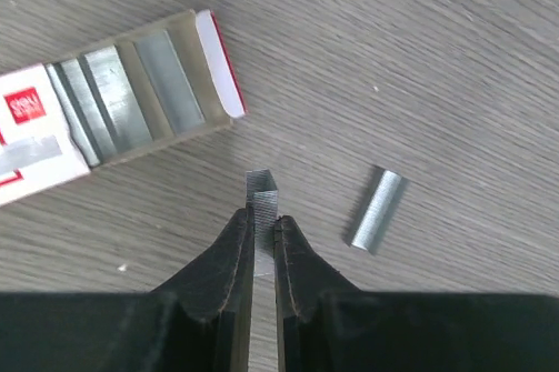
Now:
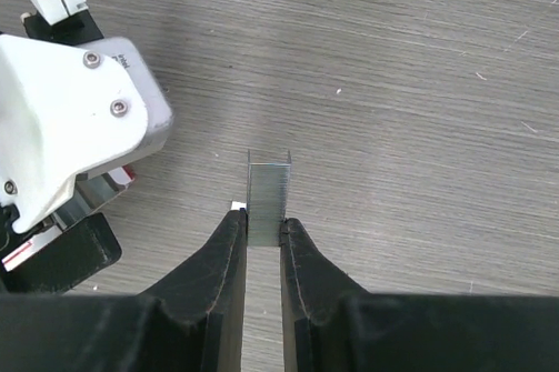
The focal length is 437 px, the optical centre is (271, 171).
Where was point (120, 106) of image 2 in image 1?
moved
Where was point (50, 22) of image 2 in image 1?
moved
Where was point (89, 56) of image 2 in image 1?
moved
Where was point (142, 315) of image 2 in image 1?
on the gripper
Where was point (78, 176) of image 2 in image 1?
moved
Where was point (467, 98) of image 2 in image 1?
out of view
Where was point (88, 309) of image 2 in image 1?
on the gripper
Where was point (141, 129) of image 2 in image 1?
moved
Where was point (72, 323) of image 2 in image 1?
on the gripper
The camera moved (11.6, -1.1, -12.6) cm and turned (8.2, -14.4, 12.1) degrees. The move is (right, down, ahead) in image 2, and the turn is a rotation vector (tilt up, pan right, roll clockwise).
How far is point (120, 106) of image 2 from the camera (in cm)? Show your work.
Same point in image 1: it moved, so can't triangulate
Depth by eye ≈ 14.6 cm
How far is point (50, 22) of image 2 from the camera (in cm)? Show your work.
Same point in image 1: it moved, so can't triangulate
Depth by eye ≈ 14.6 cm
